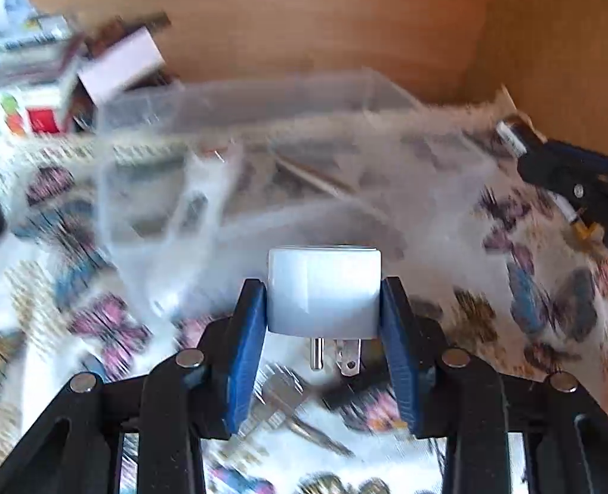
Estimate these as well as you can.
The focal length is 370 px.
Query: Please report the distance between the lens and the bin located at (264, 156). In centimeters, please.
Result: 32 centimeters
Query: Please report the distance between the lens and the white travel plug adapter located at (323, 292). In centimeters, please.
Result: 11 centimeters
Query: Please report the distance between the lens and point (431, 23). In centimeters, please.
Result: 39 centimeters
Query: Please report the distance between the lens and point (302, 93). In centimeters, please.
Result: 31 centimeters
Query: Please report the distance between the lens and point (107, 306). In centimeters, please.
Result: 20 centimeters
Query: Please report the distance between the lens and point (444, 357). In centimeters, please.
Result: 8 centimeters
